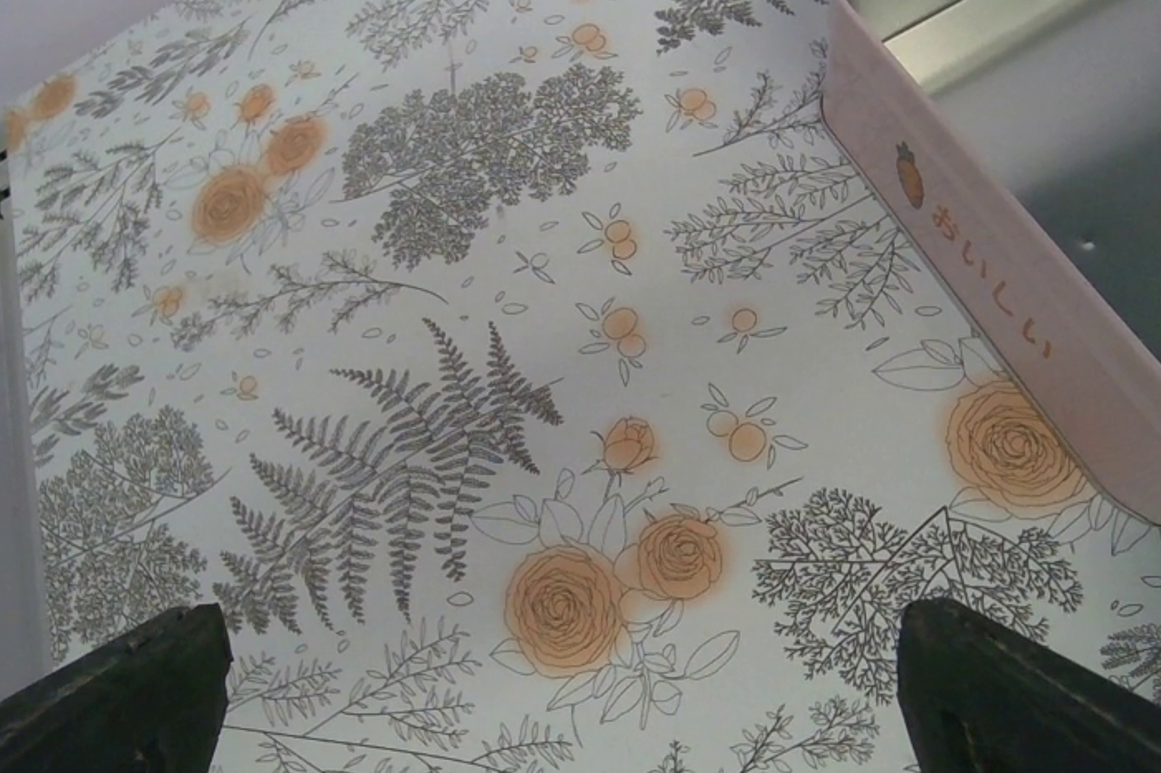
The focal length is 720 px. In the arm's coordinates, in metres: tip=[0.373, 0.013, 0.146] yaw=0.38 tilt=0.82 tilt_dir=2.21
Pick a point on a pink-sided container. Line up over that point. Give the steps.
Pink-sided container: pixel (1153, 451)
Going straight down, the gripper lands at: (679, 641)
Error right in the image ≈ 0.119 m
Error up in the image ≈ 0.042 m
Image right, in the arm's axes = (cos(yaw), sin(yaw)) = (cos(0.38), sin(0.38)) = (0.929, 0.371)
Image up, in the arm's axes = (-sin(yaw), cos(yaw)) = (-0.371, 0.929)
Move = error right × image right + error up × image up = 0.119 × (0.929, 0.371) + 0.042 × (-0.371, 0.929) = (0.095, 0.083) m
New position = tip + move = (0.373, 0.013) + (0.095, 0.083) = (0.468, 0.096) m
Distance to move = √(0.095² + 0.083²) = 0.126 m
Lined up already (within 0.02 m)? 0.126 ≥ 0.02, so no
